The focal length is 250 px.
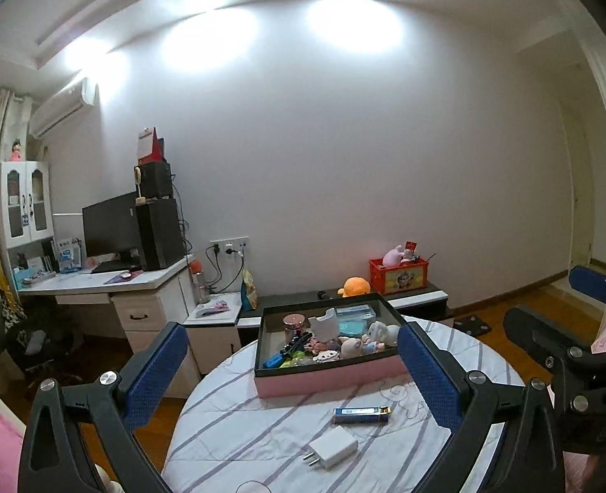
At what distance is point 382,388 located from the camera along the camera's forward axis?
33.5 centimetres

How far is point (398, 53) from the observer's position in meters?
1.302

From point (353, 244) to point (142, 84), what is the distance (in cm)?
184.6

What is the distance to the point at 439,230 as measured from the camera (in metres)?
1.546

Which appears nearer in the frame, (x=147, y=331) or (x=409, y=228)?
(x=147, y=331)

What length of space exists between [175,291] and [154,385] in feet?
4.177

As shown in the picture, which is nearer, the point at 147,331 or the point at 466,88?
the point at 147,331

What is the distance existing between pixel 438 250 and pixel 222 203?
1.446 m

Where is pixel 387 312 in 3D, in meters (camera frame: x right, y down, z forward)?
(0.184, 0.141, 0.517)

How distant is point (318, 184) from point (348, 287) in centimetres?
60.8

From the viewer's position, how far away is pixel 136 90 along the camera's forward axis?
1253mm

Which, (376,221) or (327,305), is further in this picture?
(376,221)

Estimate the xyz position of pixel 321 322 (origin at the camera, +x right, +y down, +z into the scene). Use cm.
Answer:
(3.4, 13.6, 44.2)

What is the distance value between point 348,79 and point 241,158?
2.789 feet

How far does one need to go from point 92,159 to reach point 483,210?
294.4cm

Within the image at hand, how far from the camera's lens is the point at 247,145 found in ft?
4.548

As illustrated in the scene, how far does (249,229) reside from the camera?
1480 millimetres

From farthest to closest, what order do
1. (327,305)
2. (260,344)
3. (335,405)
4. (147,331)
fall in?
(147,331)
(327,305)
(260,344)
(335,405)

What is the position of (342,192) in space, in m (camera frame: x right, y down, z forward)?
(0.236, -0.320, 1.468)

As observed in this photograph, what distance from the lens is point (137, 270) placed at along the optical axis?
3.891 feet

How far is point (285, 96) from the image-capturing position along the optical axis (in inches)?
52.81

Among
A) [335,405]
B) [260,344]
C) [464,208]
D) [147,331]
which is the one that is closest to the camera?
[335,405]

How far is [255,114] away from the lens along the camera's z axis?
135.4cm
